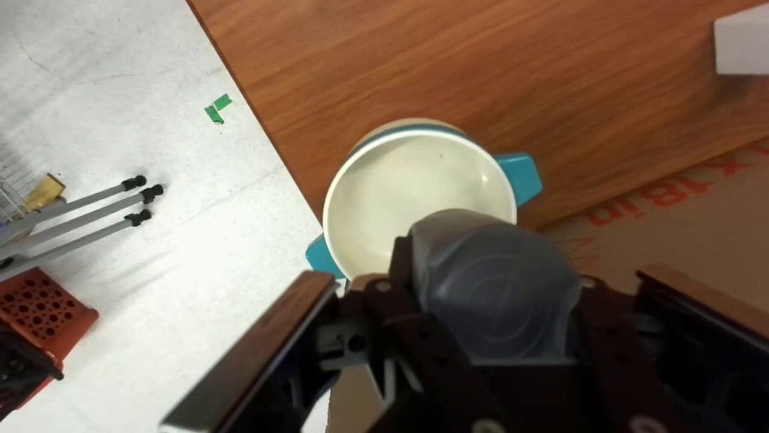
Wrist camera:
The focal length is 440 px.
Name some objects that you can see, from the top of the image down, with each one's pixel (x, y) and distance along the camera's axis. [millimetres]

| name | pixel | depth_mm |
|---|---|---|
| white box | [742, 38] | 275 |
| red plastic basket | [35, 306] | 1160 |

